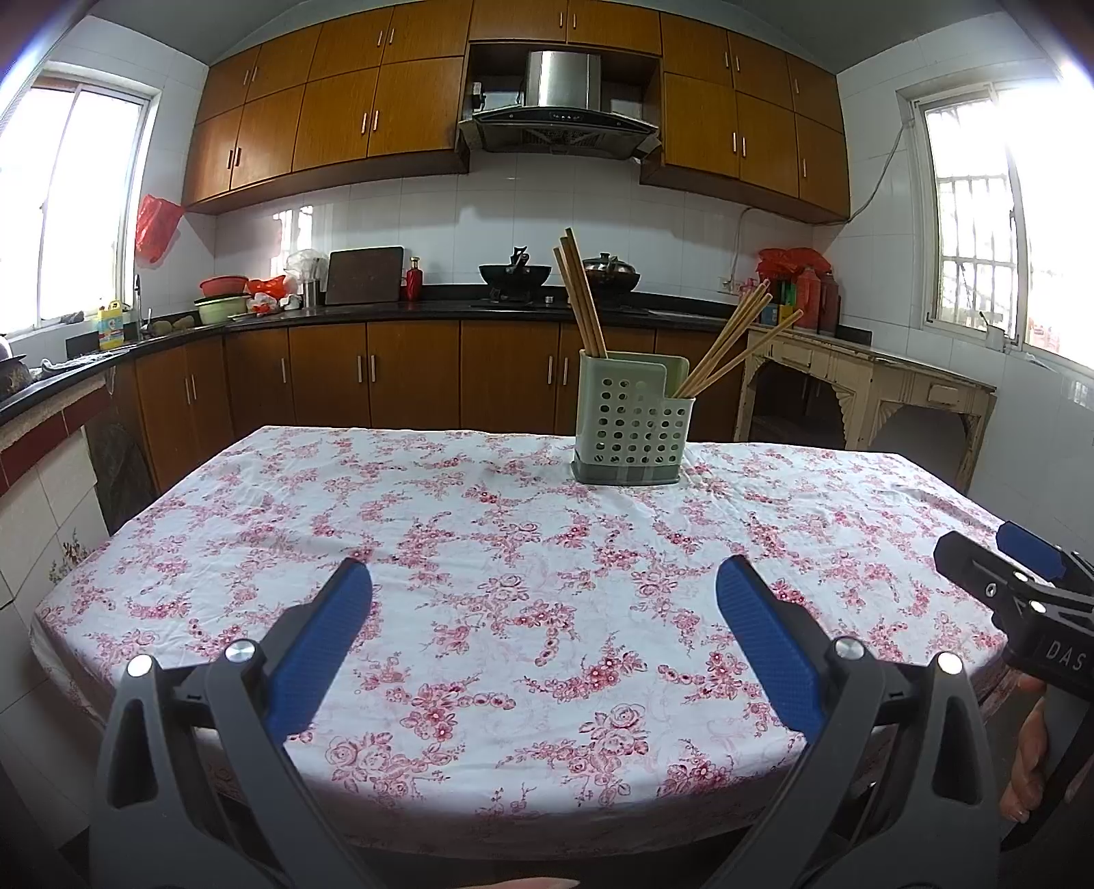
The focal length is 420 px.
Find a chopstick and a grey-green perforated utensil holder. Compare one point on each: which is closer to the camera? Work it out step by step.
Chopstick: pixel (750, 307), depth ≈ 41.4 cm
Grey-green perforated utensil holder: pixel (632, 430), depth ≈ 45.6 cm
Depths: 41.4 < 45.6
Closer: chopstick
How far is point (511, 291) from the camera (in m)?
1.720
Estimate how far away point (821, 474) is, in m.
0.539
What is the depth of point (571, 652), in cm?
24.2
